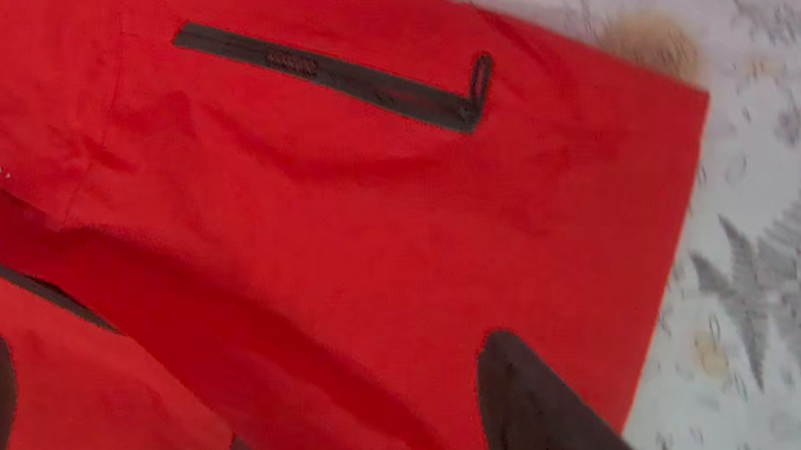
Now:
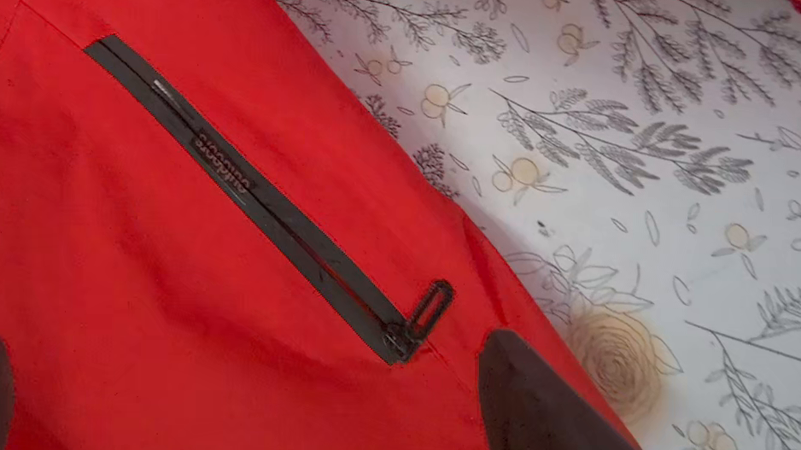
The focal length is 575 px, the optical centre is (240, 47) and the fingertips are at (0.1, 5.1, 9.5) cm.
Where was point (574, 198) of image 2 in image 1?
out of view
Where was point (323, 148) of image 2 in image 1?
[359, 17]
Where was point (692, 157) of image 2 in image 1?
out of view
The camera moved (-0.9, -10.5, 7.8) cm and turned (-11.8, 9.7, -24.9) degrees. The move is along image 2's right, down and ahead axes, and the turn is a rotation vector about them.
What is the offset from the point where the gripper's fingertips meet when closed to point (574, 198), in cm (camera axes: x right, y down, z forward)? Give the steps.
Match in image 1: out of view, so can't triangulate
Depth ≈ 25.2 cm
Right of the camera ≈ 14.6 cm
Down from the camera ≈ 6.2 cm
Offset = (right, down, depth) - fingertips = (14.6, 6.2, 25.2) - (0.1, 5.1, 9.5) = (14.5, 1.1, 15.7) cm
If I closed now, would that point be between the fingertips? no
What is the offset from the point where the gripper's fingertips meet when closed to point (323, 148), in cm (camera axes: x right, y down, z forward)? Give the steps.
Match in image 1: (359, 17)
Lens distortion: small
Corrected for the turn = (359, 17) rotated by (11.8, -9.7, 24.9) degrees = (291, -66)
Shift in y = -66 - 148 = -214 px
Pixels from centre = -66 - 47 = -113 px
Depth = (focal length × move down - pixels from centre × move ahead) / shift = (575 × (-10.5) - (-113) × 7.8) / (-214) = (-6037.5 - (-881.4)) / (-214) = -5156.1 / (-214) = 24.1 cm
Right of the camera ≈ 3.5 cm
Down from the camera ≈ 4.0 cm
Offset = (right, down, depth) - fingertips = (3.5, 4.0, 24.1) - (0.1, 5.1, 9.5) = (3.4, -1.1, 14.6) cm
If I closed now, would that point be between the fingertips? no
